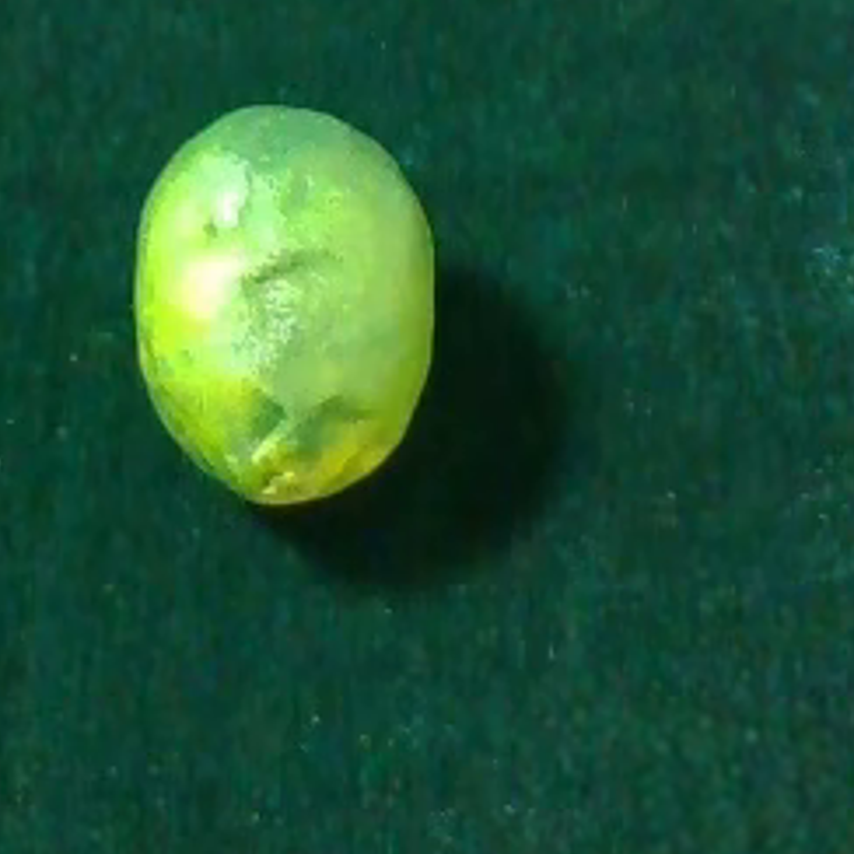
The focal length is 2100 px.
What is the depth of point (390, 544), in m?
0.423
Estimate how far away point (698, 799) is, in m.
0.382
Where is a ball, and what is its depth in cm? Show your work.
Pixel: (281, 236)
Opposite edges: (283, 106), (283, 502)
Size in the image = 502 - 106 = 396 px
Real size ≈ 8.0 cm
Depth = focal length * real size / size in the image = 2100 * 8.0 / 396 = 42.4 cm
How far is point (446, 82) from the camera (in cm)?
50.2
